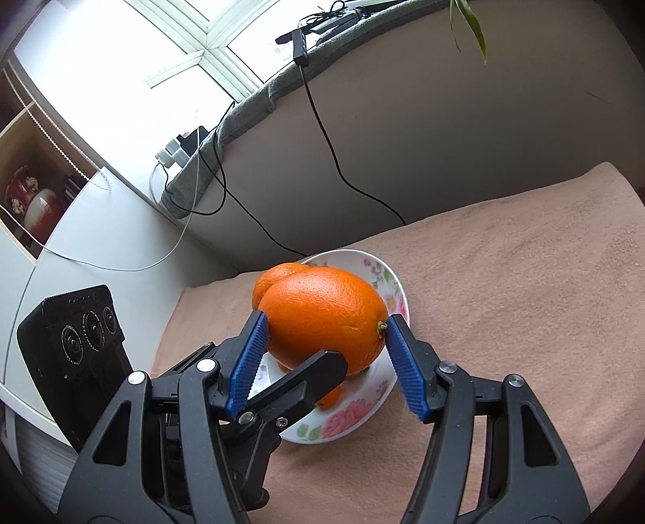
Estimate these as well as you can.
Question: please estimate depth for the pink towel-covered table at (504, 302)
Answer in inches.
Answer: I'd estimate 5.7 in.

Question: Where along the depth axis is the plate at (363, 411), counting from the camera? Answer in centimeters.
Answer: I'd estimate 13.9 cm.

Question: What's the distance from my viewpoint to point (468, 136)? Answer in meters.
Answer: Roughly 0.269 m from the viewpoint.

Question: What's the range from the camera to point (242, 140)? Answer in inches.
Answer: I'd say 13.7 in.

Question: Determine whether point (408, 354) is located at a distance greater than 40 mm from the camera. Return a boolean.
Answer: true

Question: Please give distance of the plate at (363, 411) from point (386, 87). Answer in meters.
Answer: approx 0.332 m

